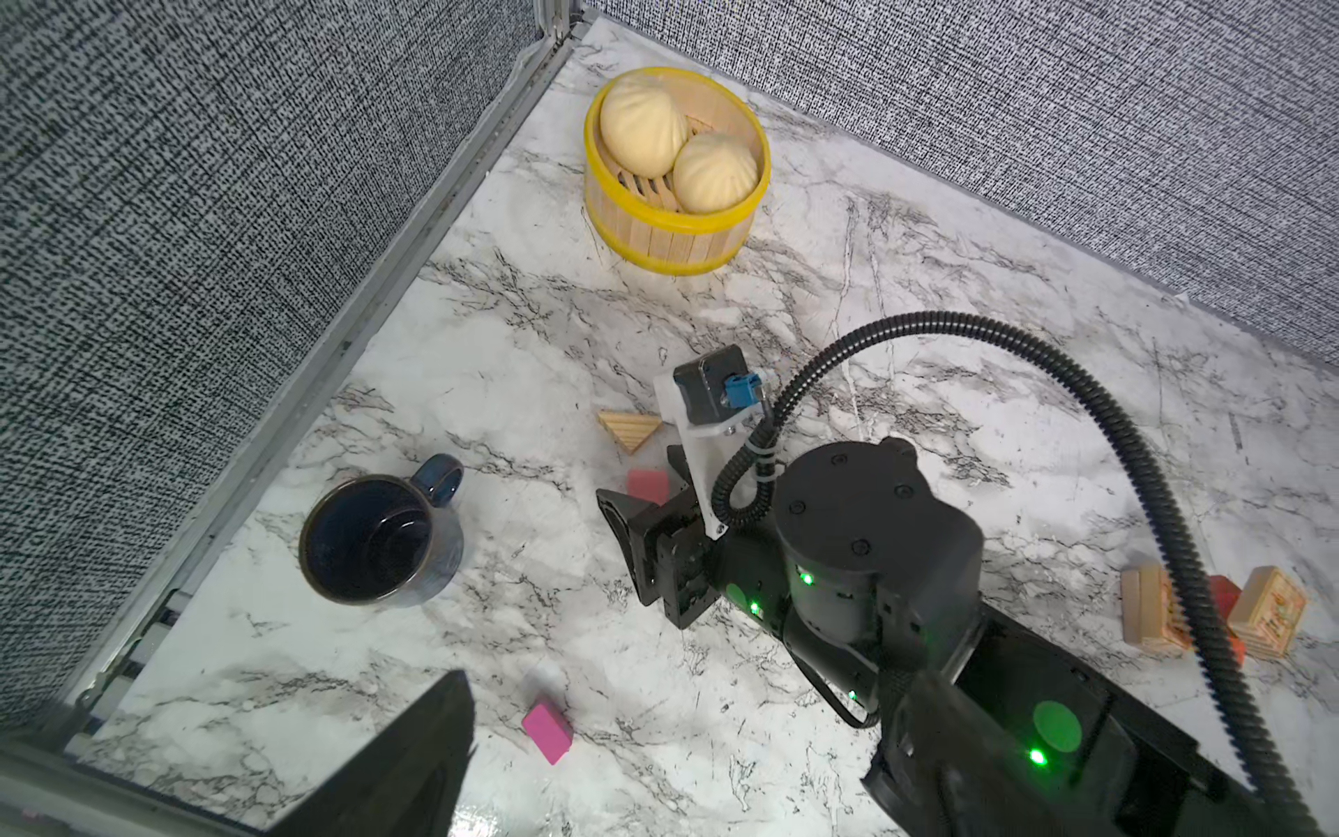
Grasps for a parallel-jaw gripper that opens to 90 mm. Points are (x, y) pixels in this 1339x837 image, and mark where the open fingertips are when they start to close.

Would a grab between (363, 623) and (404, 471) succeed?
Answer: Yes

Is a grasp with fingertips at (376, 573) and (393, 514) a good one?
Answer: No

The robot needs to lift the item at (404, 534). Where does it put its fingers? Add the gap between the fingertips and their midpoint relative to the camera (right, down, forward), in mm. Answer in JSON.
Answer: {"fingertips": [[384, 621], [411, 465]], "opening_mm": 84, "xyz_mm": [-170, 61, 274]}

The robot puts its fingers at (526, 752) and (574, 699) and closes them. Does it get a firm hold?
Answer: Yes

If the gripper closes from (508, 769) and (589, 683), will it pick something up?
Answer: Yes

